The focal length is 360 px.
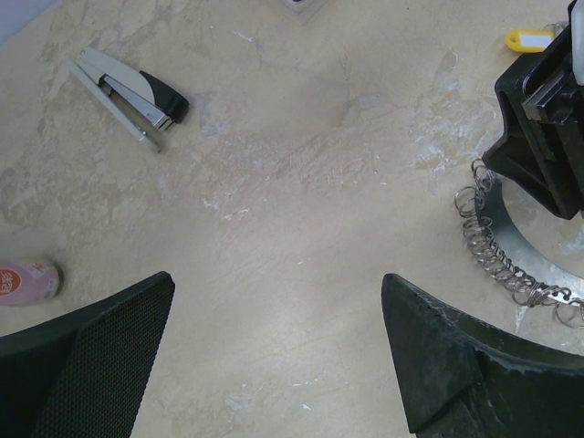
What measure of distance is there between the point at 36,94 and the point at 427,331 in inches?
20.48

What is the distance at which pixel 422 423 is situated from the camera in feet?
0.335

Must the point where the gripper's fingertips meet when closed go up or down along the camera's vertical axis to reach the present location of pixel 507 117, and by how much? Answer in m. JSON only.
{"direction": "up", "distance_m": 0.078}

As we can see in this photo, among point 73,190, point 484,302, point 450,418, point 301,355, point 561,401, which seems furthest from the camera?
point 73,190

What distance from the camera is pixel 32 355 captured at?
2.65 inches

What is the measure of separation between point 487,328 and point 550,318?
237mm

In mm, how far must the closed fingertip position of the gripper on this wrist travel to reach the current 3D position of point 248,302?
193

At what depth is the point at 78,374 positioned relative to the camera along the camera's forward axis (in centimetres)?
8.2

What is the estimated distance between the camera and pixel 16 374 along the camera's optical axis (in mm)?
64

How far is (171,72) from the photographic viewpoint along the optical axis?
1.286 ft

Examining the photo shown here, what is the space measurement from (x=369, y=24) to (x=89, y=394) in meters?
0.376

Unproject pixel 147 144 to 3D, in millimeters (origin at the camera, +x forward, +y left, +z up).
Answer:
(354, 150, 78)

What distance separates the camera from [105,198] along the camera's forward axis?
1.260 feet

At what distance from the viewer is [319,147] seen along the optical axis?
340 mm

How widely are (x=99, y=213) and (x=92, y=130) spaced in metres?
0.099

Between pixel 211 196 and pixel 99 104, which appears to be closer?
pixel 211 196

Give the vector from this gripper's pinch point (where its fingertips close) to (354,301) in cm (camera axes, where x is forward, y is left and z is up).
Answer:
(16.3, -5.9, -4.5)

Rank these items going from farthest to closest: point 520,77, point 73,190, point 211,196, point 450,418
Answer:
point 73,190 > point 211,196 > point 520,77 > point 450,418

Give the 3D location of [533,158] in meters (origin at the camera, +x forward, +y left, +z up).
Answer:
(0.207, -0.140, 0.038)

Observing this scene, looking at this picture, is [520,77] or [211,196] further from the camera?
[211,196]

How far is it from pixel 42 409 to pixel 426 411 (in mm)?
94

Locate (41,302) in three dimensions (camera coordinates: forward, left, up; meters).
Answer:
(0.362, 0.263, -0.083)

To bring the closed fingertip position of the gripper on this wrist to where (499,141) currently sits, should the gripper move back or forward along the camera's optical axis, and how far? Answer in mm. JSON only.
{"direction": "forward", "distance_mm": 72}

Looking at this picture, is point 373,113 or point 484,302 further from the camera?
point 373,113

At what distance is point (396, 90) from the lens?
0.333 m

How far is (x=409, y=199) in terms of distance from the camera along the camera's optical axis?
0.315 m

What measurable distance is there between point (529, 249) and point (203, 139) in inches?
12.51
